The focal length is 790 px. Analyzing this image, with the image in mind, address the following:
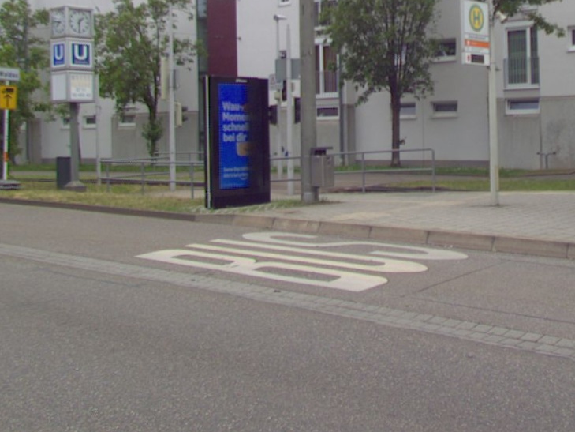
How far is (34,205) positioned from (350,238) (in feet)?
30.8

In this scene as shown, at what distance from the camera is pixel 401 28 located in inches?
1062

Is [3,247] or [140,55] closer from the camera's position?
[3,247]

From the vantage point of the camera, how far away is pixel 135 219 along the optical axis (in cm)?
1501

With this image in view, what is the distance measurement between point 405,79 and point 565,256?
18651mm

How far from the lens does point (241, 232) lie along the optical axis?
12.6 metres

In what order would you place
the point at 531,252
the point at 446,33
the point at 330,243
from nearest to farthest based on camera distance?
the point at 531,252, the point at 330,243, the point at 446,33

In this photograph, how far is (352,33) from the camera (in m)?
26.3

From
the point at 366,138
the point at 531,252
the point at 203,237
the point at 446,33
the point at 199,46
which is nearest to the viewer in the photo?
the point at 531,252

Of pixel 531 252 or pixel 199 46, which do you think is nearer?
pixel 531 252

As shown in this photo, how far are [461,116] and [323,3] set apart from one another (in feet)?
24.6

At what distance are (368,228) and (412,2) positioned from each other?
20.4 m

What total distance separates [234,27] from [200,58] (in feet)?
6.97

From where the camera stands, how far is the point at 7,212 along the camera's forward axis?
1789 centimetres

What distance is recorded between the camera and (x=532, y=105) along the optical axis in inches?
1044

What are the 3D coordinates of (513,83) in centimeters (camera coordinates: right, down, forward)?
(797, -450, 2684)

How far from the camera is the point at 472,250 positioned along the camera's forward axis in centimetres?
966

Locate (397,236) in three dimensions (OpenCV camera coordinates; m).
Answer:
(1.49, 0.27, 10.52)

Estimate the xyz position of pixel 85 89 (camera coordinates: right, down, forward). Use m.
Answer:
(-5.08, -3.16, 20.53)

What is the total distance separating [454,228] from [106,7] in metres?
33.5

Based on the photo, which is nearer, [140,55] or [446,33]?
[446,33]

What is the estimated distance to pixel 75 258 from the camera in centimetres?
1117

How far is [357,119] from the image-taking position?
3152 cm
